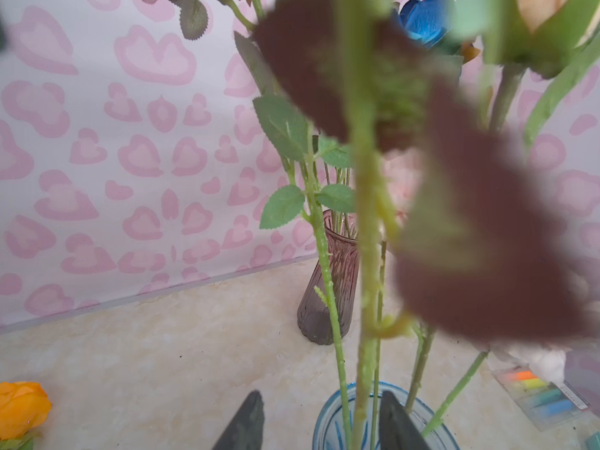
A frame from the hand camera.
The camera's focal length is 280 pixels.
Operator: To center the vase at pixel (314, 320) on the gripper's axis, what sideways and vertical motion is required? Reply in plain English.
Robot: The alignment correction needed for the vase at pixel (314, 320) in the gripper's own frame is 4 mm left and 242 mm down.
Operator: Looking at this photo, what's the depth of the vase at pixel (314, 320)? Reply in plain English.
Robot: It's 493 mm away.
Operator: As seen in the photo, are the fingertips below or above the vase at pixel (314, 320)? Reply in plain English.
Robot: The fingertips appear below the vase at pixel (314, 320) in the photo.
